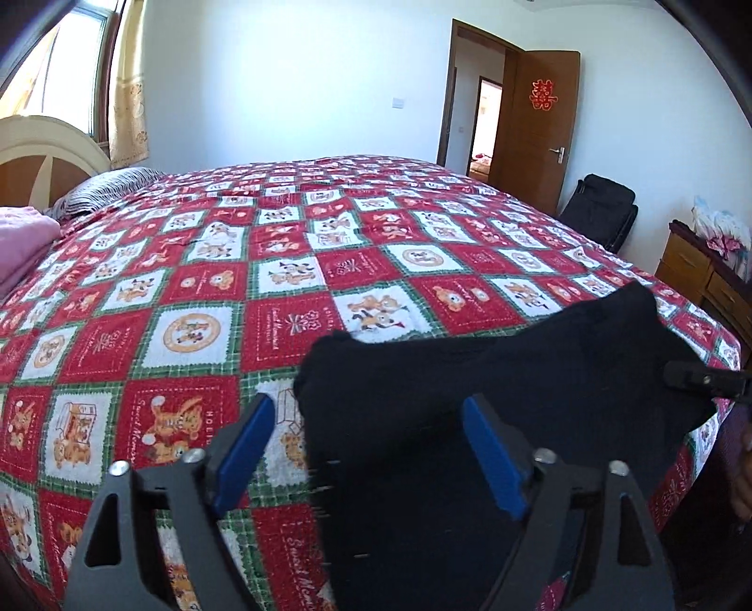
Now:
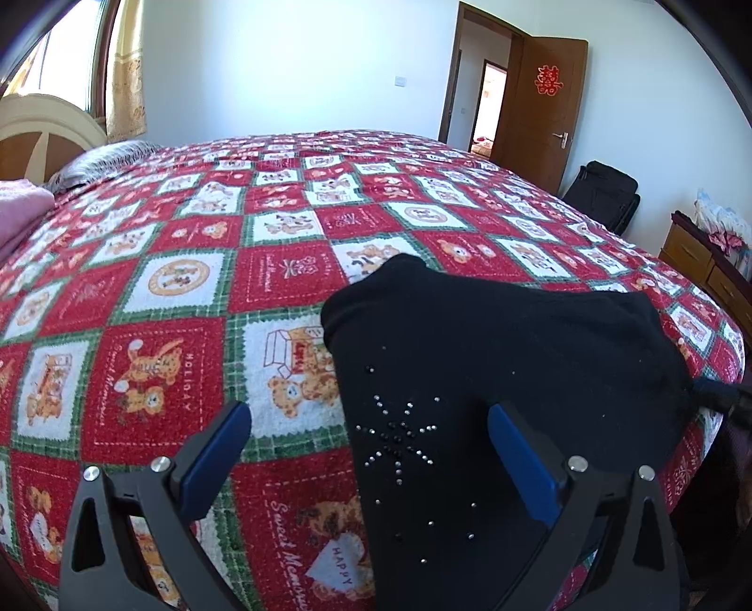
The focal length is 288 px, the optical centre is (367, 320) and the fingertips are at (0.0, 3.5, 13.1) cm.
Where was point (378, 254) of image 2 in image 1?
[376, 306]
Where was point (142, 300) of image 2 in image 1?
[159, 355]
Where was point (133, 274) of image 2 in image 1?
[147, 326]
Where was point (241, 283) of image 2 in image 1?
[250, 340]
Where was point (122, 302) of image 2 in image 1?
[140, 357]
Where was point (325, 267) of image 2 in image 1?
[327, 322]
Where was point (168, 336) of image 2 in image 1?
[187, 393]
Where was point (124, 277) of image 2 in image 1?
[139, 329]
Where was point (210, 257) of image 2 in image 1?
[219, 311]
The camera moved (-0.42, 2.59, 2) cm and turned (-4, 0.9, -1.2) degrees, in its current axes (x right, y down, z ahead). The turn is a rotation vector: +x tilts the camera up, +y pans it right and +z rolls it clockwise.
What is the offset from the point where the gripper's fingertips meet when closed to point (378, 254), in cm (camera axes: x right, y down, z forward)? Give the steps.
Same point in image 1: (376, 306)
Lens distortion: small
With the camera's turn undone = (376, 306) rotated by (4, -0.9, 1.2) degrees = (372, 286)
Disparity in y = 286 − 254 = 32 px
Pixels from centre = 286 − 320 = -34 px
Depth = (focal length × move down − pixels from centre × move ahead) / disparity = (288 × 2.59 − (-34) × 2) / 32 = (745.92 − (-68)) / 32 = 813.92 / 32 = 25.4 cm
Right of the camera ≈ 1.0 cm
Down from the camera ≈ -6.0 cm
Offset = (right, down, depth) − fingertips = (1.0, -6.0, 25.4) − (0.0, 3.5, 13.1) = (1.0, -9.5, 12.3) cm
Between the fingers? no
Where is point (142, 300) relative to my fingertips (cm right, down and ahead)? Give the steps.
Same point in image 1: (159, 355)
Lens distortion: too large to triangulate
Estimated depth ≈ 16.1 cm
Right of the camera ≈ -16.2 cm
Down from the camera ≈ -1.5 cm
Offset = (right, down, depth) − fingertips = (-16.2, -1.5, 16.1) − (0.0, 3.5, 13.1) = (-16.2, -5.0, 3.0) cm
Between the fingers? no
